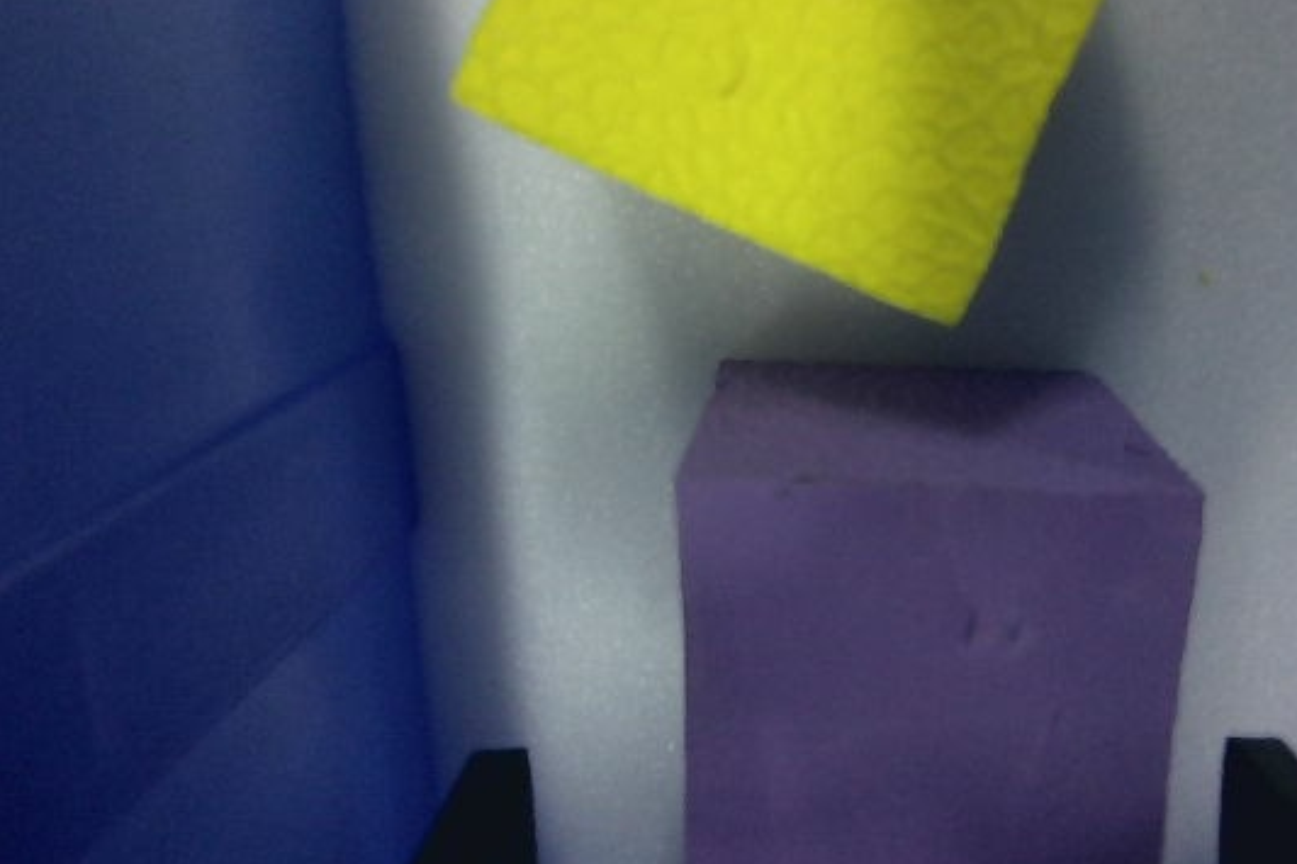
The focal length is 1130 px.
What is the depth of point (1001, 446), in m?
0.140
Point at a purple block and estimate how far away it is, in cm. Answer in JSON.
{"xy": [933, 655], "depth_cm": 12.8}
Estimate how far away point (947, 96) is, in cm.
11.6
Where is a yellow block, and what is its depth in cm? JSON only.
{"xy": [823, 27], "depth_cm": 11.6}
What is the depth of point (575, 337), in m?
0.179
